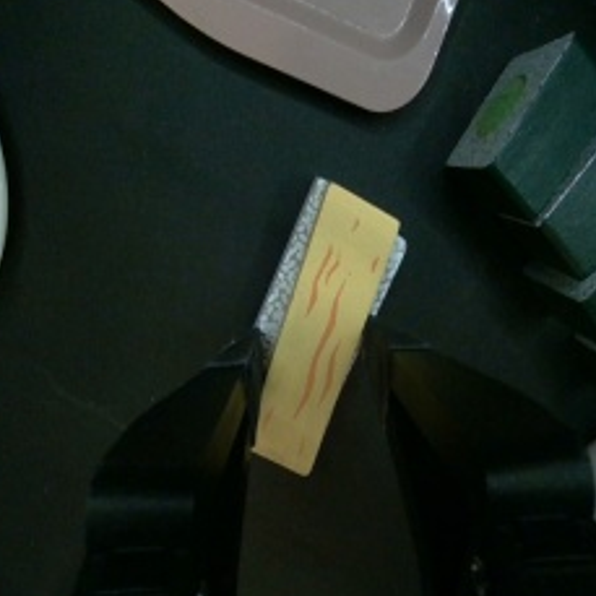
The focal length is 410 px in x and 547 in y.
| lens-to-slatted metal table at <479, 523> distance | Not in view |
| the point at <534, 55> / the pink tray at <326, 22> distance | 6.8 cm |
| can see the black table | Yes |
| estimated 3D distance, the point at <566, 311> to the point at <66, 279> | 18.6 cm |
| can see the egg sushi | Yes |
